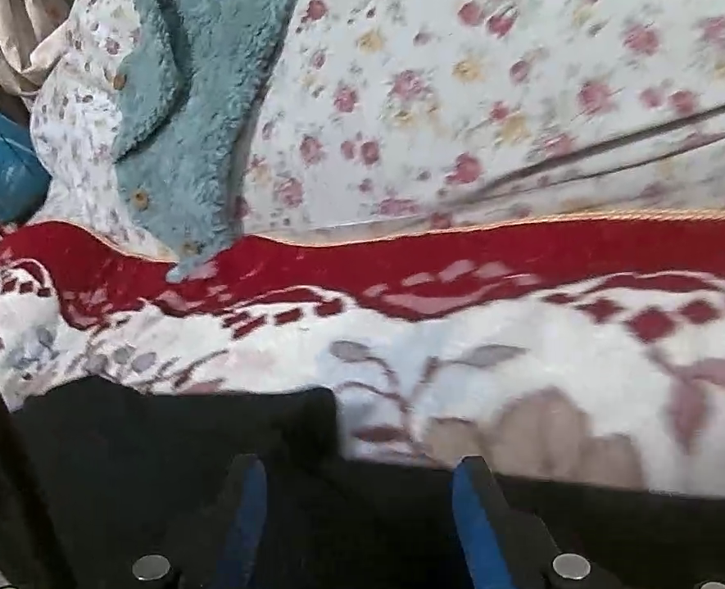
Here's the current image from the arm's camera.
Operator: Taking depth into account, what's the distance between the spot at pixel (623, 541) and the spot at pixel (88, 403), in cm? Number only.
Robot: 30.7
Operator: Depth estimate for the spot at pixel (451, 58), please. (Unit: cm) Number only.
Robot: 37.6
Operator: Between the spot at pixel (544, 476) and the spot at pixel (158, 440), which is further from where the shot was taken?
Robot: spot at pixel (158, 440)
